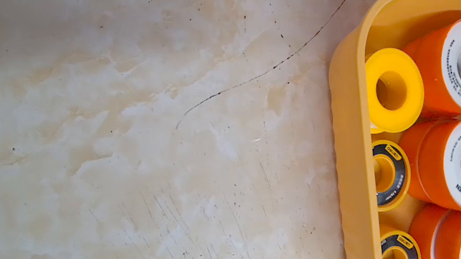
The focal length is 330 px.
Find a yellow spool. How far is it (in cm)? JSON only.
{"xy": [393, 76], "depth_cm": 24.2}
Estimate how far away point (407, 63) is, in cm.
23.9
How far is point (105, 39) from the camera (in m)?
0.215
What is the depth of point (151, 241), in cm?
22.4
